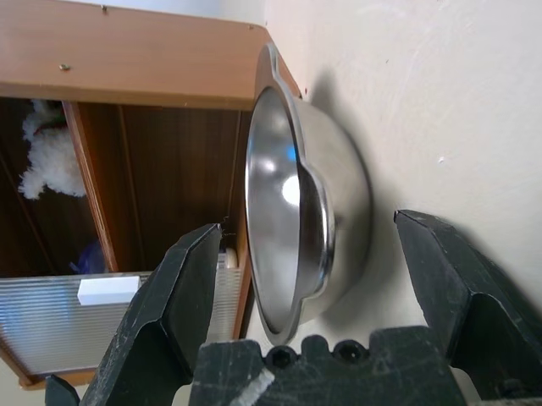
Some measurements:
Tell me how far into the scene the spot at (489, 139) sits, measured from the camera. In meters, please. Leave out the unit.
0.085
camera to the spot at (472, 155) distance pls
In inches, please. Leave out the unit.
3.5
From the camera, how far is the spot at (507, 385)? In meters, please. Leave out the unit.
0.062
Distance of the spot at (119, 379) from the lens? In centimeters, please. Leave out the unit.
5.9
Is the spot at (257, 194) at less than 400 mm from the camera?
Yes.
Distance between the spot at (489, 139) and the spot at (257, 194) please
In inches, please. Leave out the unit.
7.3
